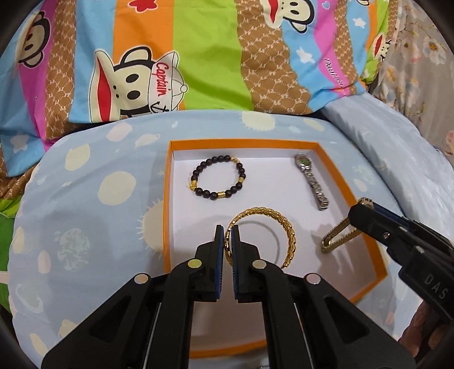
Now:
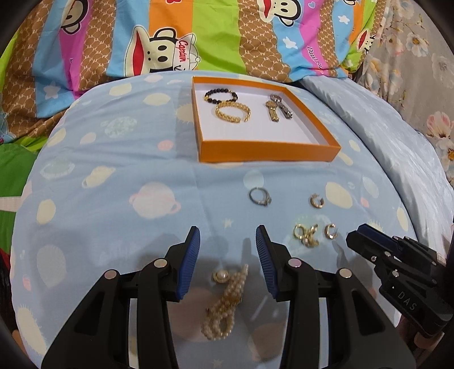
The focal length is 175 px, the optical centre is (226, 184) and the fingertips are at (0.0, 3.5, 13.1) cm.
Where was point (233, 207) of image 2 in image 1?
out of view
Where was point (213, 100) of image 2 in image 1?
[204, 192]
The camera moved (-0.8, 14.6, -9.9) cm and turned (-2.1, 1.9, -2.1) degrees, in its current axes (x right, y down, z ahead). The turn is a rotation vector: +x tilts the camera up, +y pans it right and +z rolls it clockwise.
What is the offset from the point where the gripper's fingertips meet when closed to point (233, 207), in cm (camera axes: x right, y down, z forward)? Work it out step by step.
Same point in image 1: out of view, so can't triangulate
Estimated depth ≈ 16.9 cm
Right of the camera = (x - centre x) × depth / focal length = (233 - 226) × 16.9 / 175 = 0.7 cm
Down from the camera = (y - centre y) × depth / focal length = (207 - 184) × 16.9 / 175 = 2.2 cm
Offset = (right, down, depth) - fingertips = (0.7, 2.2, 16.9) - (0.0, 3.5, 13.1) = (0.7, -1.3, 3.8) cm
Between the fingers? no
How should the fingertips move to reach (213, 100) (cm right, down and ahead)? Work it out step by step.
Same point in image 1: (204, 192)
Lens distortion: too large to triangulate
Estimated depth ≈ 27.7 cm
Right of the camera ≈ -2.3 cm
Down from the camera ≈ -14.4 cm
Offset = (right, down, depth) - fingertips = (-2.3, -14.4, 27.7) - (0.0, 3.5, 13.1) = (-2.3, -17.9, 14.6) cm
Between the fingers? no
